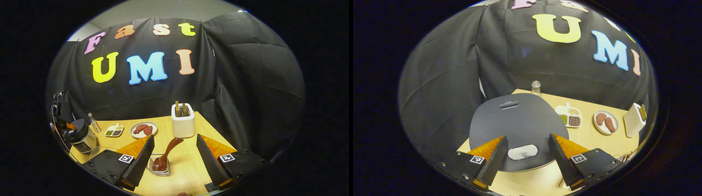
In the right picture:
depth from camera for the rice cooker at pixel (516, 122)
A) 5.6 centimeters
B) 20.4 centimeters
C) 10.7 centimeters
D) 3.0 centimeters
B

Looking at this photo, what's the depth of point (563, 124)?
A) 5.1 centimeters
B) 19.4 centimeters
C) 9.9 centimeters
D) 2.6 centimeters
B

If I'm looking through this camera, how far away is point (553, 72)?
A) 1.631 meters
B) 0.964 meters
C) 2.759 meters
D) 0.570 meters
D

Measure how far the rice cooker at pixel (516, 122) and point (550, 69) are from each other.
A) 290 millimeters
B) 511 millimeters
B

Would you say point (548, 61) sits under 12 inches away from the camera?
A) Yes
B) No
B

